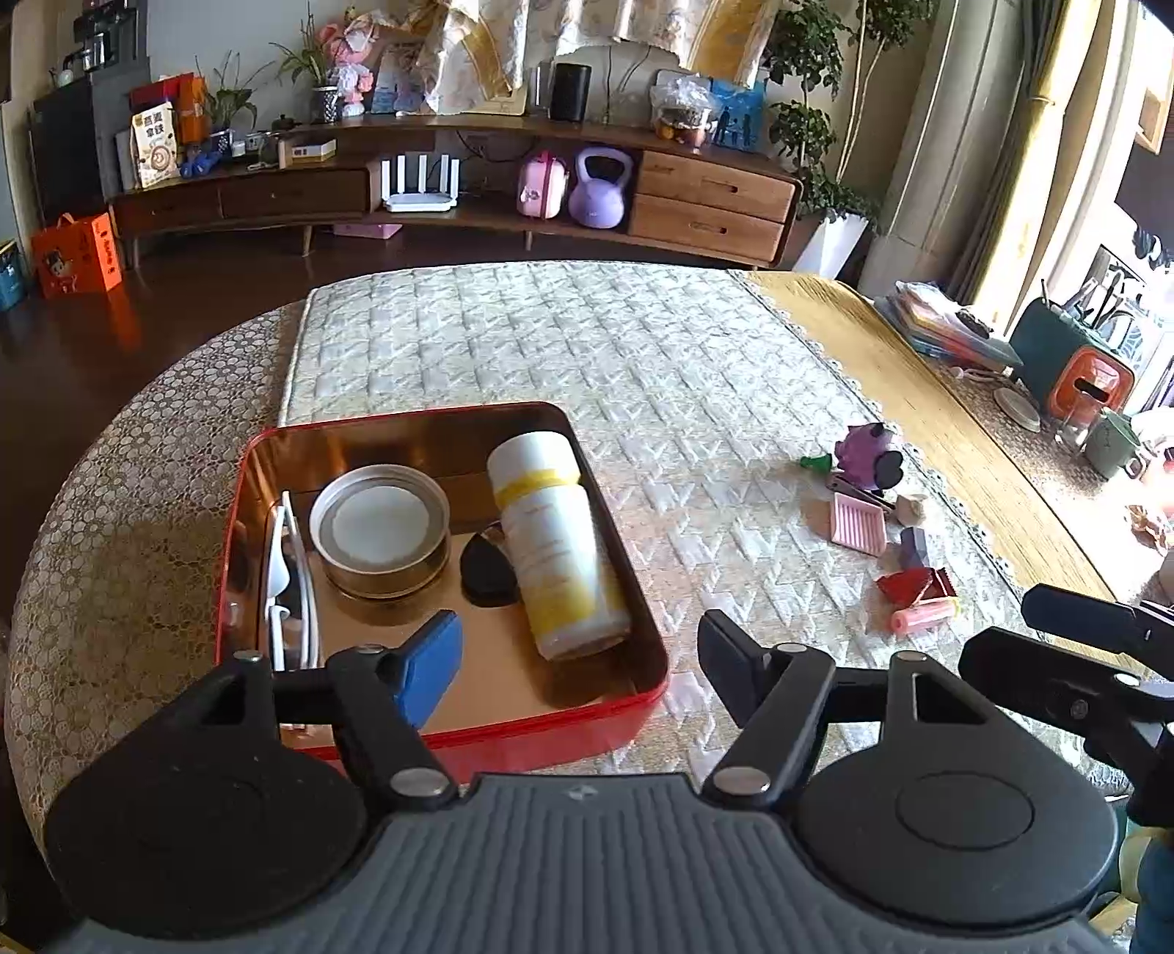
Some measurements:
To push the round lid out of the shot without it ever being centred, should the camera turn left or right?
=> right
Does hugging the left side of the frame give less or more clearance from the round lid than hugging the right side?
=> less
